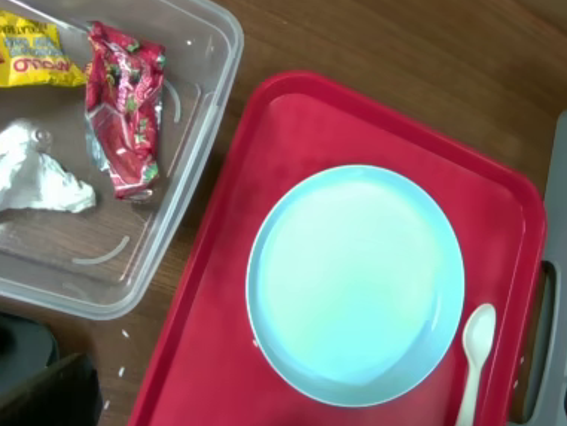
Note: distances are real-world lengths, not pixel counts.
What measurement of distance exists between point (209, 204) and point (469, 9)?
319 mm

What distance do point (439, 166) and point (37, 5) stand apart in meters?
0.33

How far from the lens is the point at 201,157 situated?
0.28 meters

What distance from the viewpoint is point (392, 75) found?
0.42 meters

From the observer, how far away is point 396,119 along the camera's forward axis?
0.40m

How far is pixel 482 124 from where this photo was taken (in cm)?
44.5

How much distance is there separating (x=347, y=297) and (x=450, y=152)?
0.16 meters

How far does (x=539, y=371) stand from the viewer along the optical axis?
40.2 centimetres

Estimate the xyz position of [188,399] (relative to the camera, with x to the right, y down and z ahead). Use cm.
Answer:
(-6.6, 13.1, 34.9)

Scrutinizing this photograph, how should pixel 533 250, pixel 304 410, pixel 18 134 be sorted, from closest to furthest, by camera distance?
pixel 18 134
pixel 304 410
pixel 533 250

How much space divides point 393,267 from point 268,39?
21.4 centimetres

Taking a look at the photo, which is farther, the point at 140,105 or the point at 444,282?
the point at 444,282

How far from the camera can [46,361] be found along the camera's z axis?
32.8 centimetres

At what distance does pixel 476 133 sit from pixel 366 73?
0.404ft

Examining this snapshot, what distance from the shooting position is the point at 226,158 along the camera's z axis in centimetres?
37.0

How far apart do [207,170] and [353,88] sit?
14.5 cm

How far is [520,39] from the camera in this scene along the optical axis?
468mm

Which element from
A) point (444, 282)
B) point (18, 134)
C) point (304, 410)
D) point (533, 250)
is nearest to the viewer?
point (18, 134)

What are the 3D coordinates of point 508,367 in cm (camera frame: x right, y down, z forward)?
(20.0, 13.8, 41.1)

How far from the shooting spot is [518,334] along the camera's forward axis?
16.31 inches

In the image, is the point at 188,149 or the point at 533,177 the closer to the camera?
the point at 188,149

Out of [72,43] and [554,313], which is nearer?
[72,43]

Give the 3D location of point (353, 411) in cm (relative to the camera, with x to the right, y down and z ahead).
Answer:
(5.6, 15.7, 37.9)
